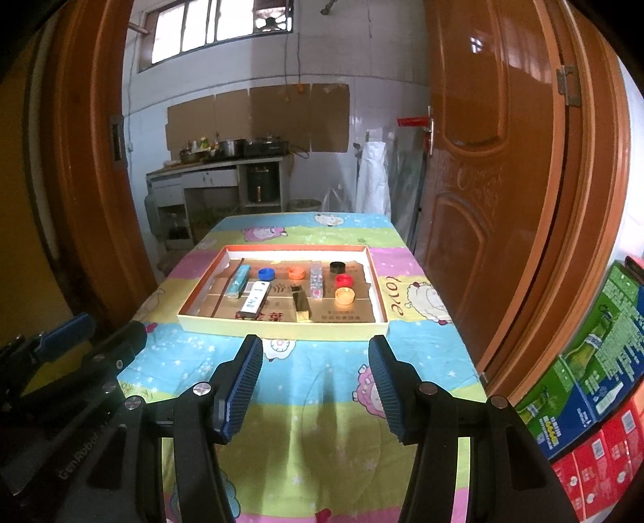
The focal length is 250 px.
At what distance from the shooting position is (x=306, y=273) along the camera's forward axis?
45.4cm

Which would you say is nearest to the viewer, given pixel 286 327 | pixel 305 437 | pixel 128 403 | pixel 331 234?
pixel 128 403

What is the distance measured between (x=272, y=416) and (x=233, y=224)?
2.013 ft

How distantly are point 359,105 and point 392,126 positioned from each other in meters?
0.350

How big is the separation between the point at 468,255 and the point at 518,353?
368 millimetres

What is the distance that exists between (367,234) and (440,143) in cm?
64.9

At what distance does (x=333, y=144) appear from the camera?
1984mm

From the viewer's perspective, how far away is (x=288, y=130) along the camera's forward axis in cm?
192.5

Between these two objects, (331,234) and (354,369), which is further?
(331,234)

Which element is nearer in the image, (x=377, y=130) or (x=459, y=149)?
(x=459, y=149)

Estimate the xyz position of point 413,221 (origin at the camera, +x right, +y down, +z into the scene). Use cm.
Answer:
(55.4, -31.3, 134.6)

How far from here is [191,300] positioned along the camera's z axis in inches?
14.02

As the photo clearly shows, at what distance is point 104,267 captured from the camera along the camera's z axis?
11.46 inches

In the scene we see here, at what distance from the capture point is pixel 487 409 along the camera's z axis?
0.061 meters

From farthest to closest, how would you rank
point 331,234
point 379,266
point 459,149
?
point 459,149, point 331,234, point 379,266

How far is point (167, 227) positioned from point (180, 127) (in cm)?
101.4

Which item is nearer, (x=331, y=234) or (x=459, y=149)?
(x=331, y=234)

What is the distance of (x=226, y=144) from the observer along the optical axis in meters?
1.629

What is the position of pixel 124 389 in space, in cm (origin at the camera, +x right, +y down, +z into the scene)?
(-25.1, 14.9, 22.6)

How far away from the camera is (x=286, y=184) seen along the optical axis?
188.7cm

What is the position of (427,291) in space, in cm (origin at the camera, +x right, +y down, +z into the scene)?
(19.7, 2.9, 41.5)

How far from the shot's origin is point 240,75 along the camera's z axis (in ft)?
5.312

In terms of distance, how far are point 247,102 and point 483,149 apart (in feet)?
6.658
